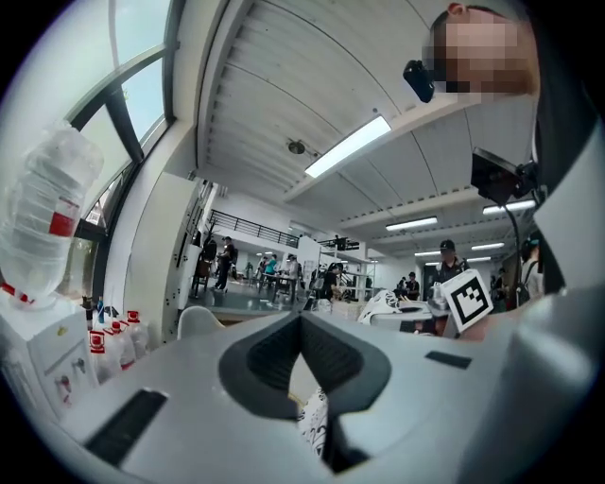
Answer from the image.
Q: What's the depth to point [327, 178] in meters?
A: It's roughly 2.41 metres from the lens.
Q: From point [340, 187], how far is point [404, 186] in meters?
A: ~1.18 metres
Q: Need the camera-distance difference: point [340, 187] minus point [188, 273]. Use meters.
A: That's about 0.85 metres.
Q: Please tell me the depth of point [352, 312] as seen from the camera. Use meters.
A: I'd say 2.13 metres.
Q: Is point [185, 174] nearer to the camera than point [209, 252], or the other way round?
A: Point [185, 174], it seems.
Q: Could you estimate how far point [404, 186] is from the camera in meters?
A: The camera is 2.15 metres from point [404, 186].
